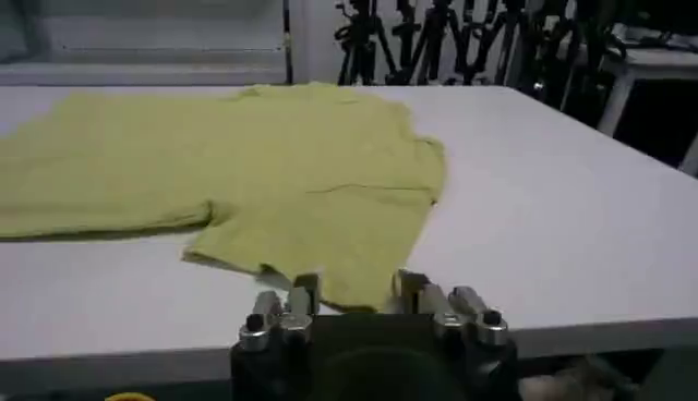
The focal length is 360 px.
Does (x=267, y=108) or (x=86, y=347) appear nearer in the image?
(x=86, y=347)

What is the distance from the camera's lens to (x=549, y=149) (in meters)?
0.44

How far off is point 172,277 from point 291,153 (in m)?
0.20

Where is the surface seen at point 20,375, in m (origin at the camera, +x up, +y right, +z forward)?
(-0.083, -0.165, 0.177)

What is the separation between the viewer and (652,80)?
3.909 feet

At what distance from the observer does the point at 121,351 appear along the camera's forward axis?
0.591 ft

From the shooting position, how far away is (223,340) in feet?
0.62

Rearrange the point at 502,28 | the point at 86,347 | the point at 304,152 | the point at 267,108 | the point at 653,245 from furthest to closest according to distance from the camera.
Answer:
the point at 502,28 → the point at 267,108 → the point at 304,152 → the point at 653,245 → the point at 86,347

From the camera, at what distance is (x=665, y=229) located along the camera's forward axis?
301mm

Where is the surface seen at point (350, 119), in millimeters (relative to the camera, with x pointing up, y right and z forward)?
(118, -4, 486)

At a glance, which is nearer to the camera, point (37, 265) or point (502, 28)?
point (37, 265)

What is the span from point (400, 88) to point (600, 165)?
358 millimetres

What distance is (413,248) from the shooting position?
0.861 ft

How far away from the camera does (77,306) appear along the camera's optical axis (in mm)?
203

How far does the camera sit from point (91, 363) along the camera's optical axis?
18.0 centimetres

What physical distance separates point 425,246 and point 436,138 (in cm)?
22.0

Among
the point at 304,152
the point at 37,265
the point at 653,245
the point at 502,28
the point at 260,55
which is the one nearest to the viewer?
the point at 37,265

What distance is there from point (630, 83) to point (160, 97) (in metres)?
1.46

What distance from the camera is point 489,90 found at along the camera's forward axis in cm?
67.3

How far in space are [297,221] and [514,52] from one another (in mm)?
1299

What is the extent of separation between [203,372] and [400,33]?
4.008ft

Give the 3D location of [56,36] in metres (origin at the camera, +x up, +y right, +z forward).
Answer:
(0.628, -1.093, 1.315)

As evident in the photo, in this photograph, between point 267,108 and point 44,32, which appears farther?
point 44,32
